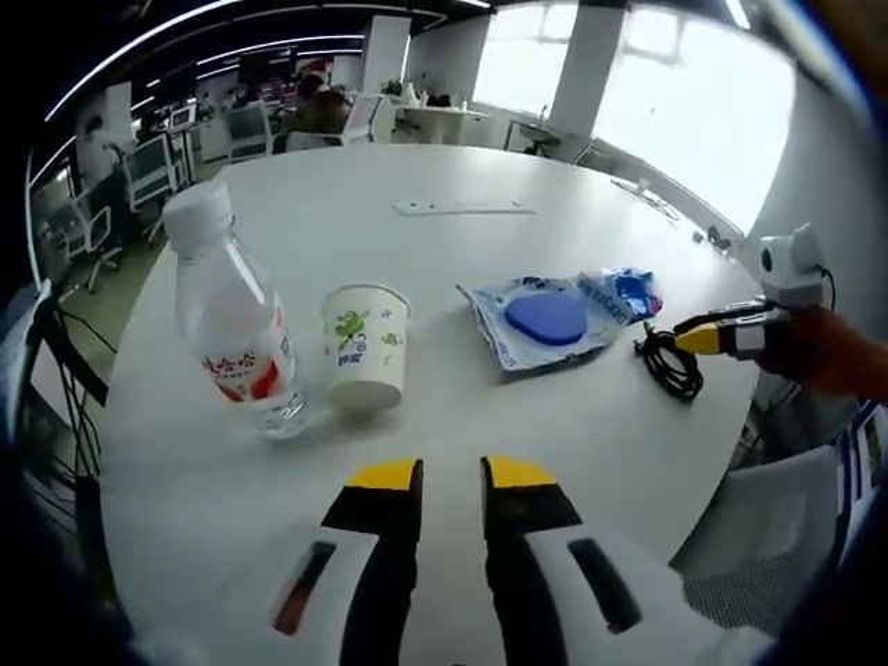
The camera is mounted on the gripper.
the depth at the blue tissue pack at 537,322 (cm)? 30
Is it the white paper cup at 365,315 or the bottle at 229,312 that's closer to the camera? bottle
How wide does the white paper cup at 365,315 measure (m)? 0.06
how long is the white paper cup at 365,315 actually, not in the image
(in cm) 9
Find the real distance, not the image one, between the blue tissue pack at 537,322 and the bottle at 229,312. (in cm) 27
